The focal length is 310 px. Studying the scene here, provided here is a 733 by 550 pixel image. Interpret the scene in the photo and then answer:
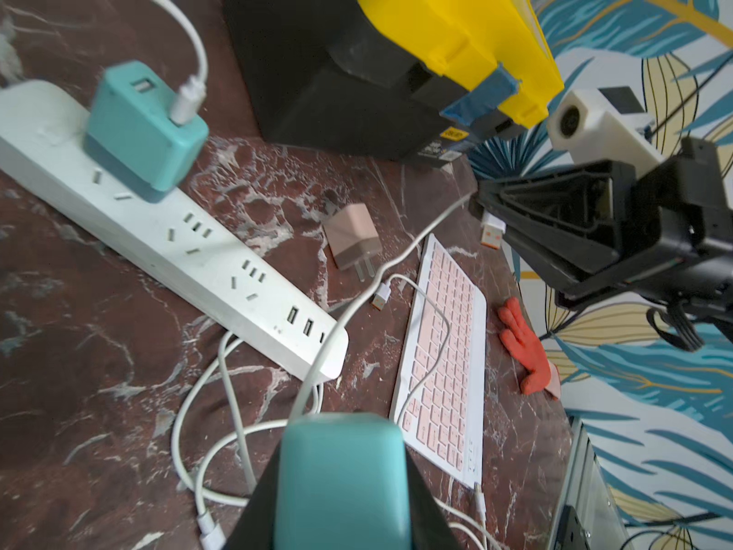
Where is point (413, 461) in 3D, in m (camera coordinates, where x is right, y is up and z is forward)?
(0.012, -0.047, 0.085)

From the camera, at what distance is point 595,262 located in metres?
0.19

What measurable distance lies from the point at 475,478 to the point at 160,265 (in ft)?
1.18

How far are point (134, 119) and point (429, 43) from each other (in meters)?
0.17

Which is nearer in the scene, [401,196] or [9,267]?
[9,267]

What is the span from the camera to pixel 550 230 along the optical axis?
0.19 m

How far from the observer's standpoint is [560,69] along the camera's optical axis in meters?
0.59

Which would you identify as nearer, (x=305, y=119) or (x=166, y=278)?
(x=166, y=278)

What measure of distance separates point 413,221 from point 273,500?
372 mm

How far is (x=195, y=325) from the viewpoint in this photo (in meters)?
0.18

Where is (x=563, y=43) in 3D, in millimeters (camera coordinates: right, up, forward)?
(343, 383, 576)

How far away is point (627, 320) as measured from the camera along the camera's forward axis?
60.2cm

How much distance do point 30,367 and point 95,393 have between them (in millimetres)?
28

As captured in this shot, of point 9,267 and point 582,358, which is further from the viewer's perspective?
point 582,358

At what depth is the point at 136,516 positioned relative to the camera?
13.9 centimetres

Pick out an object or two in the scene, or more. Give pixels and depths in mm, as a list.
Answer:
- teal charger (343,470): 69 mm

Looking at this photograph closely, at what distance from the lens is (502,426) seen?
1.401ft

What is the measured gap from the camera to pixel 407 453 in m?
0.09
